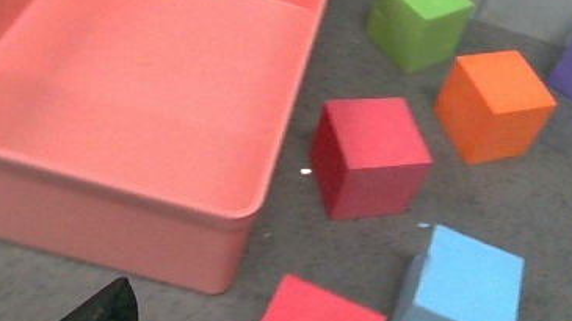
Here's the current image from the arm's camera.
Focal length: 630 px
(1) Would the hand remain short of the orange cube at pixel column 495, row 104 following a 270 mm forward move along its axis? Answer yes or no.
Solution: Yes.
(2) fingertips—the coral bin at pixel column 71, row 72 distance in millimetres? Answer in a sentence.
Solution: Measured from the fingertips, the coral bin is 442 mm away.
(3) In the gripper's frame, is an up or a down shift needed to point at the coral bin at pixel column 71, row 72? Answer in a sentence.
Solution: For pointing at the coral bin at pixel column 71, row 72, the required vertical shift in the end effector's frame is down.
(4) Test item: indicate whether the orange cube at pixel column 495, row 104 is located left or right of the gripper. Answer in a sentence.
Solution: From the hand's current position, the orange cube at pixel column 495, row 104 is to the right.
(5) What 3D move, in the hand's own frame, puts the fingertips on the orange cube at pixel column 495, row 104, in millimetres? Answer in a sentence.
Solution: In the end effector's own frame, reaching the orange cube at pixel column 495, row 104 takes a move of 110 mm to the right, 111 mm down and 358 mm forward.
